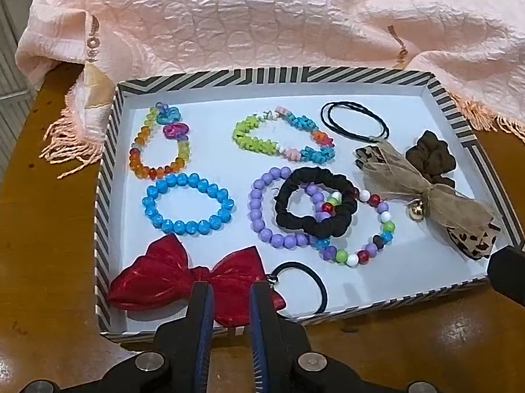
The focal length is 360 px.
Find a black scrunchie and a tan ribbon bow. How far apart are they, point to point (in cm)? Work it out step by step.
Black scrunchie: at (335, 226), depth ≈ 24.3 cm
Tan ribbon bow: at (390, 174), depth ≈ 27.0 cm
Offset in the image plane ≈ 6.8 cm
Depth offset = 27.0 − 24.3 = 2.7 cm
Distance = √(offset in the image plane² + depth offset²) = √(6.8² + 2.7²) = 7.3 cm
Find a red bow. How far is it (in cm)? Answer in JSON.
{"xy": [160, 279], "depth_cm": 22.6}
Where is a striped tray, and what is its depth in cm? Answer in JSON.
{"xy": [419, 268], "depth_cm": 25.1}
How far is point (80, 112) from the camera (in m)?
0.332
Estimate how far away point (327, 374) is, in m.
0.072
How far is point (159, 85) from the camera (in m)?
0.317
